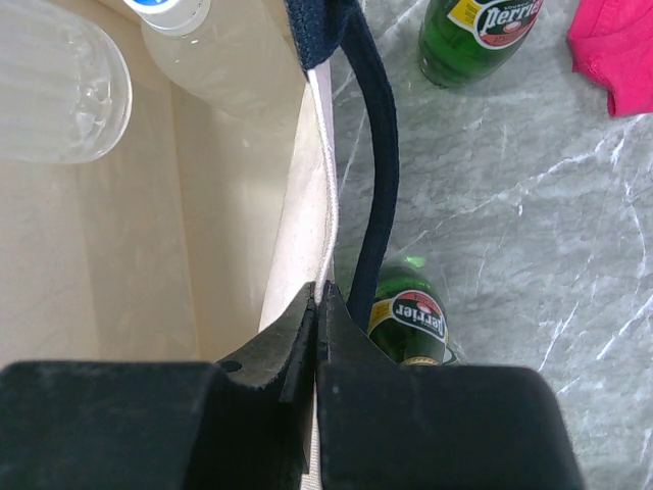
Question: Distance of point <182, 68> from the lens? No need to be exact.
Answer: 8 in

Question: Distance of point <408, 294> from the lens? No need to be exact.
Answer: 10 in

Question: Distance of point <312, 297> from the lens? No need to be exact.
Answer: 5 in

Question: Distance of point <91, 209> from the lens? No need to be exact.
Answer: 10 in

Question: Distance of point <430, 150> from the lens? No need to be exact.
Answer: 14 in

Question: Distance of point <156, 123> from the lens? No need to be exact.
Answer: 13 in

